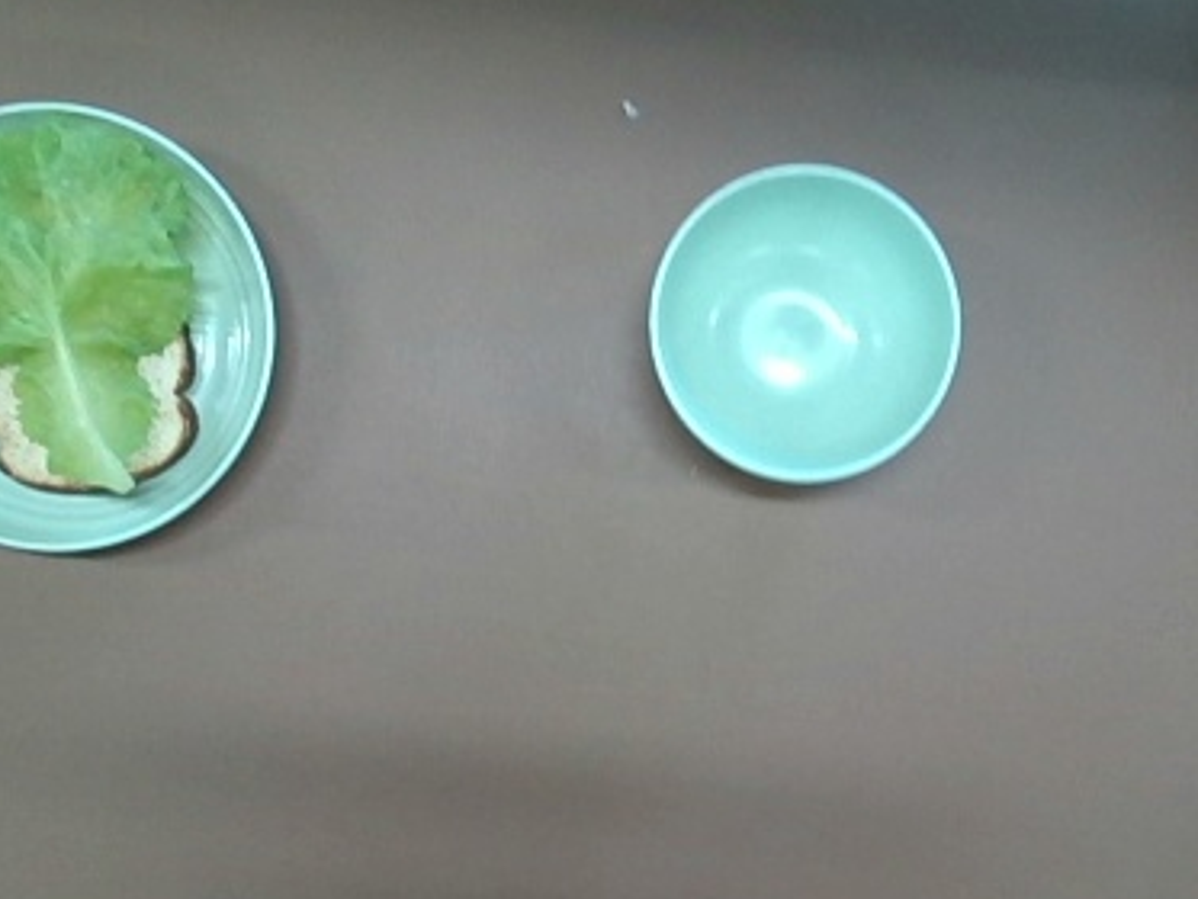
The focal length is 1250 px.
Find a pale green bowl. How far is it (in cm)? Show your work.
Location: (801, 309)
Edges: (804, 165), (804, 483)
Size in the image = 483 - 165 = 318 px
True size: about 13.7 cm
Distance from the camera = focal length * true size / size in the image = 1250 * 13.7 / 318 = 53.9 cm
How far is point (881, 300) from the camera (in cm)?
56.4
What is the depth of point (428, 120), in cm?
57.6
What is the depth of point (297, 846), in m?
0.596
